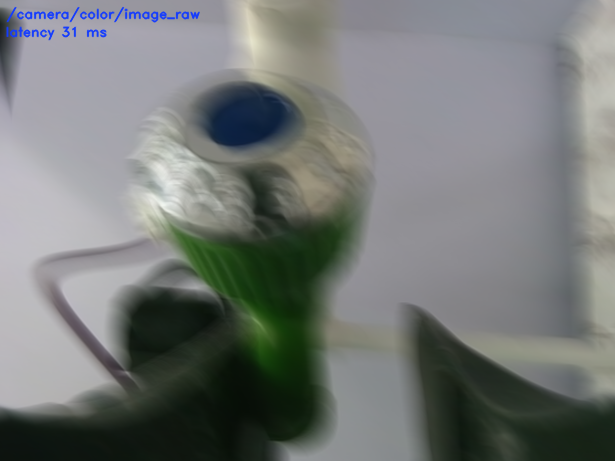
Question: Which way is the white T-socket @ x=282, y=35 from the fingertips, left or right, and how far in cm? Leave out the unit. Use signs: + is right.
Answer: -1.8

